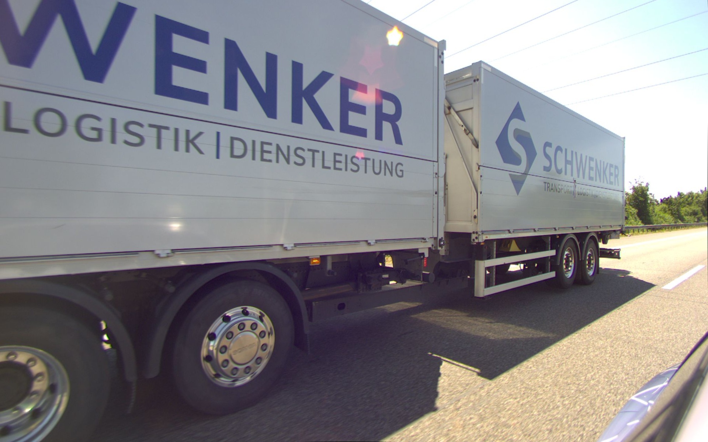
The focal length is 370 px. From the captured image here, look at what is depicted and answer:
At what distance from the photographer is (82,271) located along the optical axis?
2.10m

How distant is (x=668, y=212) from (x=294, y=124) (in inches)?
2847

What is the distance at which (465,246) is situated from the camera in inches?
229

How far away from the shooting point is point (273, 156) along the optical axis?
9.67 ft

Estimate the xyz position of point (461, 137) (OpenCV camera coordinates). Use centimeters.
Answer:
(171, -116, 562)

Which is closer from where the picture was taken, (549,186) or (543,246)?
(549,186)

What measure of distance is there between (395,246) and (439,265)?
108 inches

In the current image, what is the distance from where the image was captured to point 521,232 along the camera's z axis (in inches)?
227

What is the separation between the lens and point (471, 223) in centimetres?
548

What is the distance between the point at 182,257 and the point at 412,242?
239cm

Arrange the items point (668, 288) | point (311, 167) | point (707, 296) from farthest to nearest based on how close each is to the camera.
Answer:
point (668, 288) → point (707, 296) → point (311, 167)

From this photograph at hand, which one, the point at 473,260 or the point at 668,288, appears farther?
the point at 668,288

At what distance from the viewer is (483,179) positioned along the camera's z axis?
17.3ft

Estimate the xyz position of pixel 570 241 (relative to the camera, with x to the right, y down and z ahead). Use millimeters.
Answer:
(4310, 458, 7124)

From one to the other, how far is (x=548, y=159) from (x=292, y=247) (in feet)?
17.6

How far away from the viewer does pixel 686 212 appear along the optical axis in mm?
69688

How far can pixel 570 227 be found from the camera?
7135 millimetres

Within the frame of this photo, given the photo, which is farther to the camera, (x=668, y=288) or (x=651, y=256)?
(x=651, y=256)

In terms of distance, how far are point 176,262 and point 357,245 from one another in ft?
5.06

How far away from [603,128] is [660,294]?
3682mm

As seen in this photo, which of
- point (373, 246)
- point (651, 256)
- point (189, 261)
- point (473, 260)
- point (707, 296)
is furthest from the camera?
point (651, 256)

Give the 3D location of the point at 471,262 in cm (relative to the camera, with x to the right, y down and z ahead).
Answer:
(211, 76, 630)

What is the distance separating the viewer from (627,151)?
9713 mm
